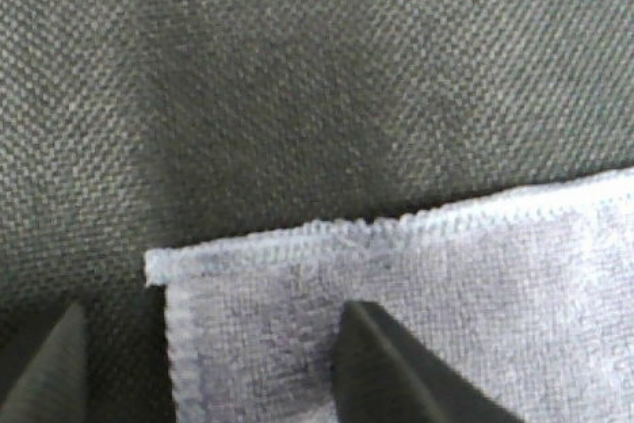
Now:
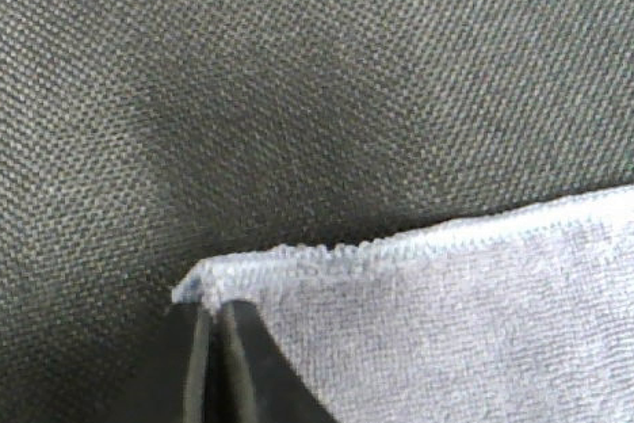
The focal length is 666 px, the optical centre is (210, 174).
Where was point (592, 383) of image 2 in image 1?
out of view
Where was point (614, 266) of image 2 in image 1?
out of view
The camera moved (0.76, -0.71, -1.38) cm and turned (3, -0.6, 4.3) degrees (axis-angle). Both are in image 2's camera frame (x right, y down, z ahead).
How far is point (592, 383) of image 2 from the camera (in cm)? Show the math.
In image 1: out of view, so can't triangulate
Depth by eye ≈ 13.4 cm
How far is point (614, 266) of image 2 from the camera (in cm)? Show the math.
In image 1: out of view, so can't triangulate
Depth by eye ≈ 13.8 cm
